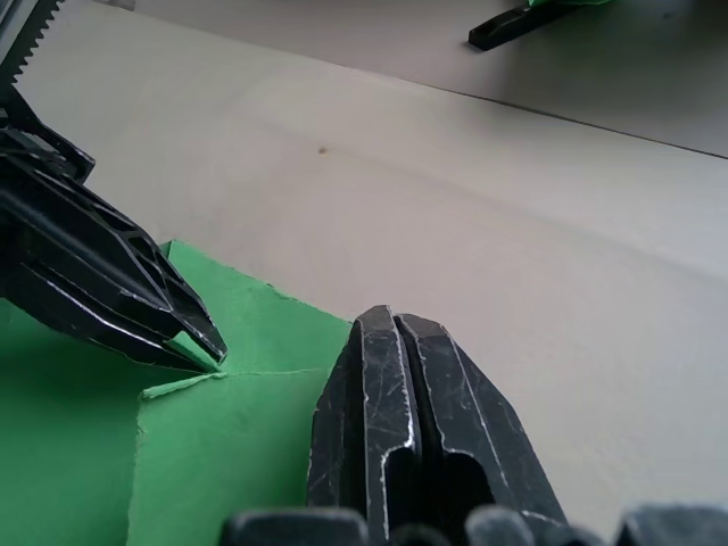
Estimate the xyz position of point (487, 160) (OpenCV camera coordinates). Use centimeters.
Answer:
(5.0, -4.4, 17.9)

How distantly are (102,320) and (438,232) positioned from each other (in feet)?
0.35

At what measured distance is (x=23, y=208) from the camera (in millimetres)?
108

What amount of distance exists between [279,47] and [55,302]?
7.83 inches

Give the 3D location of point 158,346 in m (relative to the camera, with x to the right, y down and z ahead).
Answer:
(-0.054, 0.020, 0.115)

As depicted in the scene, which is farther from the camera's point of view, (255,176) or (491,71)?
(491,71)

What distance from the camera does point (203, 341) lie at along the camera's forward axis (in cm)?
12.0

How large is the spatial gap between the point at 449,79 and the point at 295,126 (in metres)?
0.08

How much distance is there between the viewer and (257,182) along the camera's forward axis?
0.596 ft

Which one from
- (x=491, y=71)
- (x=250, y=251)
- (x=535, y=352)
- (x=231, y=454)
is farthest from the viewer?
(x=491, y=71)

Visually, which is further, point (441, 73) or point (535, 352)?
point (441, 73)

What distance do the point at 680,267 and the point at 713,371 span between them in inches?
1.40

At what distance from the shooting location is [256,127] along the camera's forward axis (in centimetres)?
20.5

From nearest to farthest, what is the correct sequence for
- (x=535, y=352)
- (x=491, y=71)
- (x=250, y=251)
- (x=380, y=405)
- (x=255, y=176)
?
(x=380, y=405)
(x=535, y=352)
(x=250, y=251)
(x=255, y=176)
(x=491, y=71)

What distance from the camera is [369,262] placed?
151mm

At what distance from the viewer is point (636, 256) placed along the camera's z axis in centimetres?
14.4

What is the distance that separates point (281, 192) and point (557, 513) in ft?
0.48

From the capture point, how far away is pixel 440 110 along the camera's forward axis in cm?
20.3

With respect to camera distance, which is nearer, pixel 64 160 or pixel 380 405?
pixel 380 405

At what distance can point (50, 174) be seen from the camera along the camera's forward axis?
11.8cm

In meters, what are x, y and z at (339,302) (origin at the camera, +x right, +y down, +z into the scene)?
(-0.008, 0.010, 0.141)

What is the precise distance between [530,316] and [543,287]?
0.041 feet

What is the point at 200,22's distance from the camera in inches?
10.98
